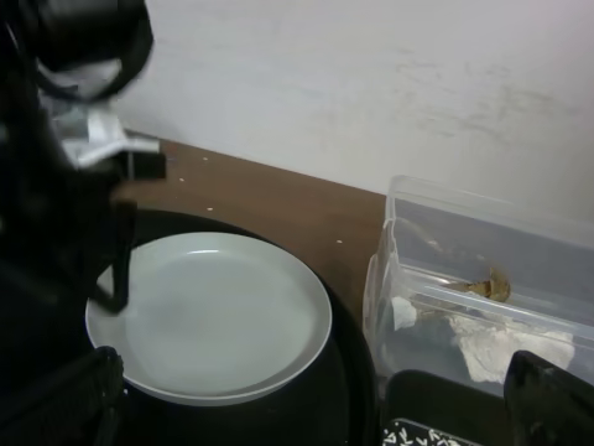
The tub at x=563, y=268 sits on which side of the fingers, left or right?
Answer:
Right
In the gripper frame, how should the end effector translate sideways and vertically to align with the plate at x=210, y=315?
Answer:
Left by 8.5 cm / down by 13.7 cm
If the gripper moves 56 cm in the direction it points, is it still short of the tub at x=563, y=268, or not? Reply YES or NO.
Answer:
NO
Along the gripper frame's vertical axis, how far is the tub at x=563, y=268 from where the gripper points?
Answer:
Down by 15.5 cm
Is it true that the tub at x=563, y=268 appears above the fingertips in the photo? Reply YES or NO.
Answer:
YES
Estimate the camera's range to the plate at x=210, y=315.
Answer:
33.2 cm
